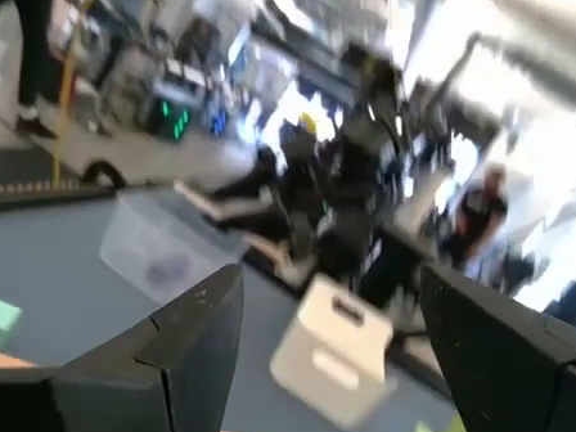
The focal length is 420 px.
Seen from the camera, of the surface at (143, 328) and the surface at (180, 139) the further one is the surface at (180, 139).
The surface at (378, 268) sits 1.20 metres from the camera.
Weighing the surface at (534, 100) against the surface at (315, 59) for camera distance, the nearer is the surface at (534, 100).
